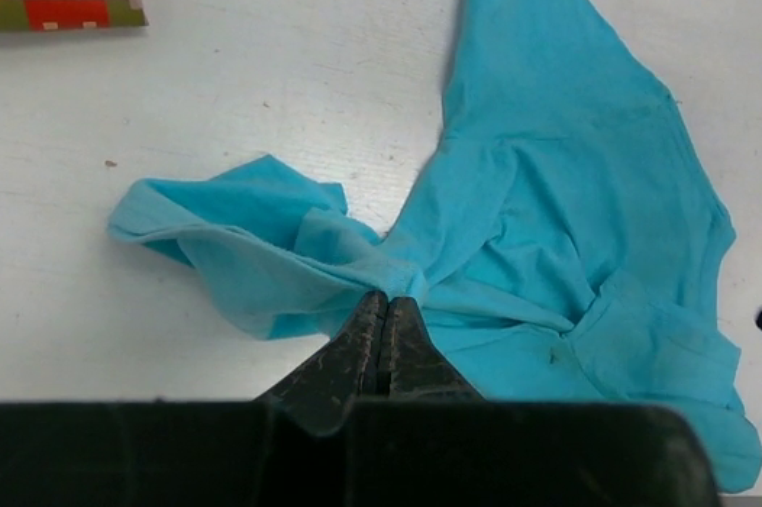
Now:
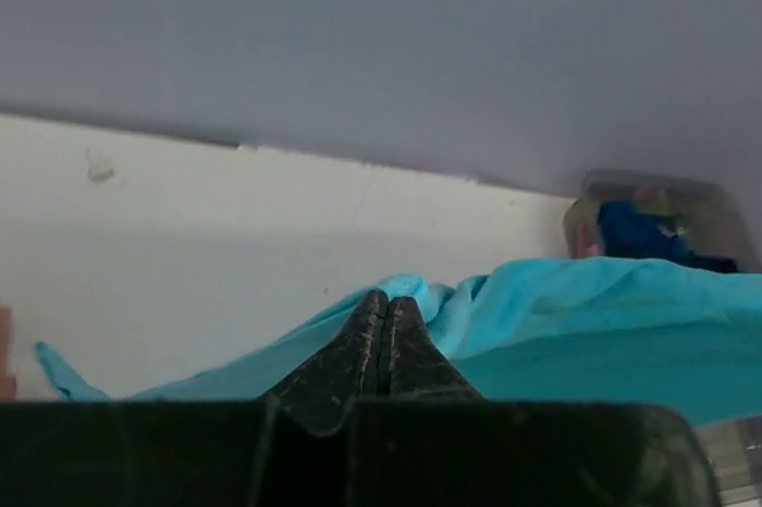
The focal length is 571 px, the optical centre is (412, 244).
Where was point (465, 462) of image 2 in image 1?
on the gripper
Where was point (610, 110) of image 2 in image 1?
out of view
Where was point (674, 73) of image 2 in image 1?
out of view
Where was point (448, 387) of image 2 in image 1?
on the gripper
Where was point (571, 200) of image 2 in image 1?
out of view
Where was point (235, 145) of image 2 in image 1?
out of view
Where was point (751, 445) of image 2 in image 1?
out of view
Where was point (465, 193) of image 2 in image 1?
out of view
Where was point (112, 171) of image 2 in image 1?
out of view
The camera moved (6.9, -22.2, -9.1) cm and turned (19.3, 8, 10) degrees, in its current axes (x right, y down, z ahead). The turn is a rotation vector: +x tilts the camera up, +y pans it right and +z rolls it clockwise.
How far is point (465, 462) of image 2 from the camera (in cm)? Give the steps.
Match in image 1: it moves with the camera, so can't triangulate
Estimated depth ≈ 3.2 cm
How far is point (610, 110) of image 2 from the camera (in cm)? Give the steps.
Match in image 1: out of view, so can't triangulate
Estimated depth ≈ 67.2 cm
